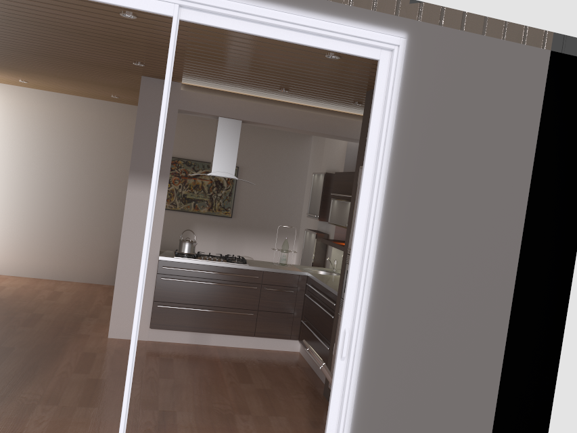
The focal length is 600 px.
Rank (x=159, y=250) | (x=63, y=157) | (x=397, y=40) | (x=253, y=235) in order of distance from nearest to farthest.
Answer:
1. (x=397, y=40)
2. (x=159, y=250)
3. (x=63, y=157)
4. (x=253, y=235)

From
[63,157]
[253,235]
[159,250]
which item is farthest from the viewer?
[253,235]

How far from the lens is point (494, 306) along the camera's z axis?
3270 millimetres

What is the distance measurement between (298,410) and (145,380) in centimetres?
133

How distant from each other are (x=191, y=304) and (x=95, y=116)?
12.9 ft

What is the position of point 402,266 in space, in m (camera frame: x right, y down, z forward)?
(0.60, 0.26, 3.14)

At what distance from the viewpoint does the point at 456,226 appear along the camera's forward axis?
319 cm

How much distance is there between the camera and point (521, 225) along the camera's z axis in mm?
3271

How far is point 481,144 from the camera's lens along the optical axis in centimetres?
319

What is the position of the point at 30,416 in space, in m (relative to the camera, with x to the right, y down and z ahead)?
(-1.74, 1.35, 4.09)

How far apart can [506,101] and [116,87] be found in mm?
5300

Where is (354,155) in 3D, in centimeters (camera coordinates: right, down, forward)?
(79, -73, 716)

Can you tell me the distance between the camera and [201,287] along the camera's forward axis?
631cm

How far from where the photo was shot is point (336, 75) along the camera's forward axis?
186 inches

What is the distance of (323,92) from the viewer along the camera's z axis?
219 inches

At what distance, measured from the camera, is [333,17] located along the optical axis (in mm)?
2981

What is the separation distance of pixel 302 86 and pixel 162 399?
9.58 ft

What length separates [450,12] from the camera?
310 centimetres

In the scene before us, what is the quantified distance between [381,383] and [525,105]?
169cm

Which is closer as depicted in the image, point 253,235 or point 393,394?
point 393,394

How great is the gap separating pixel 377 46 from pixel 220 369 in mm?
3637

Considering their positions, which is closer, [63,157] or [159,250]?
[159,250]

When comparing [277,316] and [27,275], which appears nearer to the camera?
[277,316]
